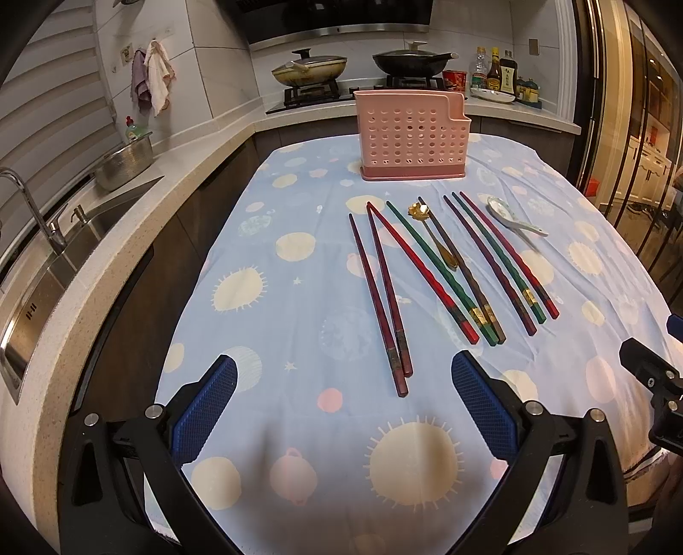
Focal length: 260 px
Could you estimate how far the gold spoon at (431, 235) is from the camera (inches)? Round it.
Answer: I'd say 12 inches.
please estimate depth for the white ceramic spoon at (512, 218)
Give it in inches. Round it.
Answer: Maybe 12 inches.
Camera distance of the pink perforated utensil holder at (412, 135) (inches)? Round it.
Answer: Looks like 14 inches.
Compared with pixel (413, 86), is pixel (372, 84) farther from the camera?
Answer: Yes
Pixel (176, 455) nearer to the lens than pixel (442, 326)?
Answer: Yes
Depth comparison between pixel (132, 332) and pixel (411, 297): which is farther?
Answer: Pixel (132, 332), I'd say.
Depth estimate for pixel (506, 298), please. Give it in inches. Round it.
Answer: Its depth is about 9 inches.
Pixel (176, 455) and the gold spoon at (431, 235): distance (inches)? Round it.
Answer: That's roughly 12 inches.
